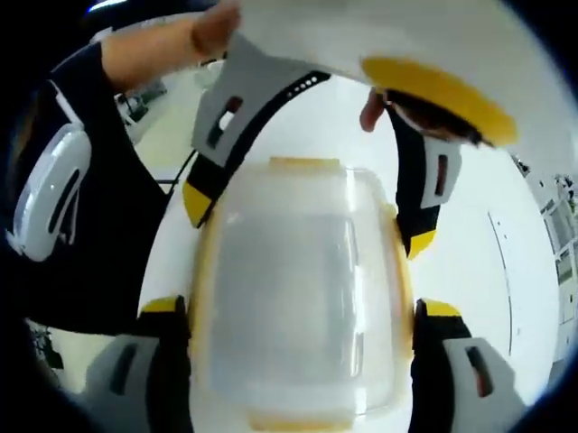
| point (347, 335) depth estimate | 15.5 centimetres |
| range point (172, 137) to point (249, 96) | 210.5 centimetres |
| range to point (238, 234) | 20.7 centimetres |
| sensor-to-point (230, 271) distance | 18.4 centimetres |
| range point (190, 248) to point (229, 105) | 18.3 centimetres |
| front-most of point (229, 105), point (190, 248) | point (229, 105) |
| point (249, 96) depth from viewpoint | 6.2 centimetres |
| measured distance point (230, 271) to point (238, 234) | 4.4 centimetres |
